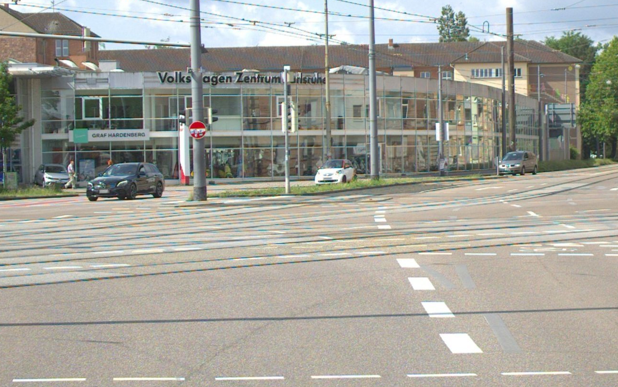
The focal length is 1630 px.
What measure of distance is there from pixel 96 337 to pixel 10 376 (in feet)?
8.26

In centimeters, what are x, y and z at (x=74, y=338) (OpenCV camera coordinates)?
(-205, 125, 1438)

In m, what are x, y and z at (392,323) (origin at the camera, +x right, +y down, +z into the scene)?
(0.81, 1.24, 15.78)

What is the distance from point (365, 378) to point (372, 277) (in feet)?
28.2

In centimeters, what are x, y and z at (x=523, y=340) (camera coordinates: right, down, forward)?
(187, 127, 1417)

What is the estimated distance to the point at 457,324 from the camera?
1576cm

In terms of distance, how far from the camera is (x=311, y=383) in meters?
11.6

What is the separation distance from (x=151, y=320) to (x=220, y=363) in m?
3.19

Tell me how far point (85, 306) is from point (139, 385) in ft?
19.2

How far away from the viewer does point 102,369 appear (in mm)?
12321

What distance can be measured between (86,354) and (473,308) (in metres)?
5.35

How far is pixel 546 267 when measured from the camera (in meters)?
22.0

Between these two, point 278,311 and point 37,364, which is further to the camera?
point 278,311

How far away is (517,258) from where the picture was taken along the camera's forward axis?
2369 centimetres

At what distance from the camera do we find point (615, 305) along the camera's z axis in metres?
17.4

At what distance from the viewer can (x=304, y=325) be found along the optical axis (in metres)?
15.6

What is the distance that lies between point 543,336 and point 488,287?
16.1ft

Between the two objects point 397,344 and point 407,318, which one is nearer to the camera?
point 397,344

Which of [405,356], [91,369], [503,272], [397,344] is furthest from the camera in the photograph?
[503,272]

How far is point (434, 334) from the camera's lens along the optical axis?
14.9 metres

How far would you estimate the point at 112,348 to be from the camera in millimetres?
13775

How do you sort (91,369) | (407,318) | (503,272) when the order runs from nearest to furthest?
(91,369)
(407,318)
(503,272)

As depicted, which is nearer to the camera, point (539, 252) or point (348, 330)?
point (348, 330)
